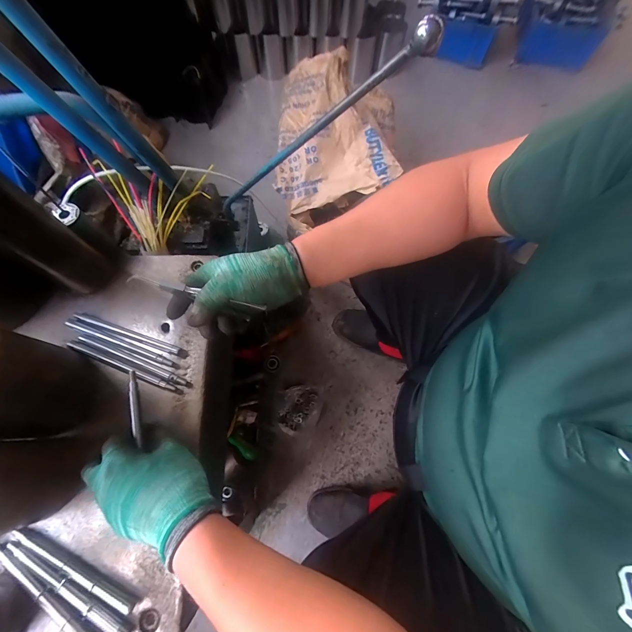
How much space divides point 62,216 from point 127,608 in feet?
1.541

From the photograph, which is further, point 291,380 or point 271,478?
point 291,380

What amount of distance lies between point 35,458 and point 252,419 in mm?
481

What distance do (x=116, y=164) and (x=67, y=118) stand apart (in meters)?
0.081

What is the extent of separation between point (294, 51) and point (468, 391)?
1.510 m

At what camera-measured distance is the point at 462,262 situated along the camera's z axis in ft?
1.365

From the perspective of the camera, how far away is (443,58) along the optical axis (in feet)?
4.027

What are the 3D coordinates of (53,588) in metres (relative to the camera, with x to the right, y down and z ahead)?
(-0.273, 0.284, 0.310)

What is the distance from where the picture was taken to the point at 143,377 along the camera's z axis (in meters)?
0.388

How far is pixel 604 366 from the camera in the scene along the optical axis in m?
0.200

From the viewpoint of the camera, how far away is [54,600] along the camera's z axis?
0.307 metres

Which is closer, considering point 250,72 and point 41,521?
point 41,521

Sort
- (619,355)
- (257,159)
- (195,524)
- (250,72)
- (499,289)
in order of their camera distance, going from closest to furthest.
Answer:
(619,355), (195,524), (499,289), (257,159), (250,72)

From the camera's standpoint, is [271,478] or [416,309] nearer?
[416,309]

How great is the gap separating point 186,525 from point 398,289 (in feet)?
1.260

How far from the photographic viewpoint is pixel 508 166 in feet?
0.927

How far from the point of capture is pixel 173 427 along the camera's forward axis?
1.219 feet

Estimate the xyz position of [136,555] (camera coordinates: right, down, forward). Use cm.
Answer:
(-20.0, 26.7, 33.1)

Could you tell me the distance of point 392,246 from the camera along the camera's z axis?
0.366 metres

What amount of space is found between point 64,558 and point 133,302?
0.304 metres

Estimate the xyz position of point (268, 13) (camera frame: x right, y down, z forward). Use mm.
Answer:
(-179, -1132, 1114)

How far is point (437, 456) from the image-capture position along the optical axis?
0.341 meters

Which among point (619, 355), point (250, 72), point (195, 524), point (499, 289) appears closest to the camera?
point (619, 355)
